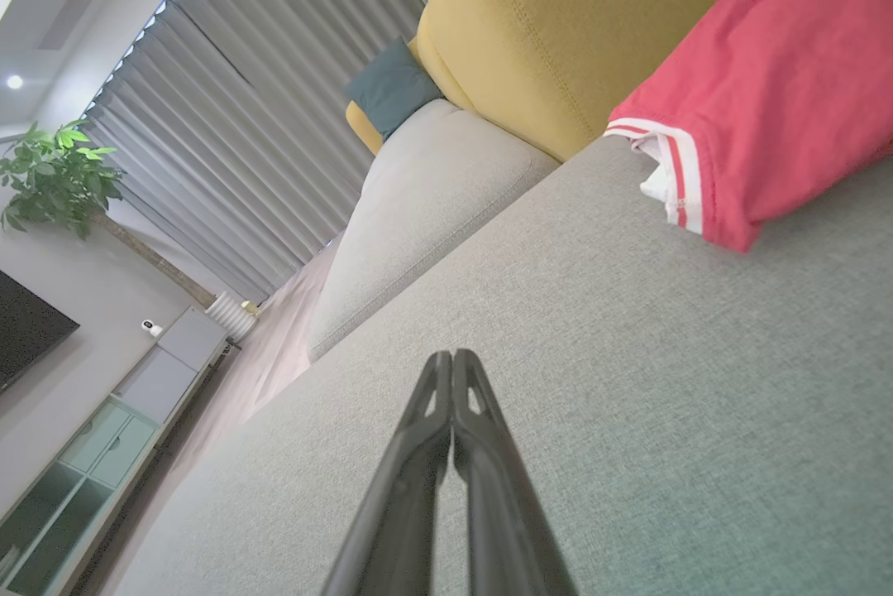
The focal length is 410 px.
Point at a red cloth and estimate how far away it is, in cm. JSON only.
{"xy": [802, 85], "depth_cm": 17.1}
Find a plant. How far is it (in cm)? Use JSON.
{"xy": [60, 176], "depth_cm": 266.4}
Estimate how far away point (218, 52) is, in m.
3.106
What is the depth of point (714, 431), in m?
0.153
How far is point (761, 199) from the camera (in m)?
0.172
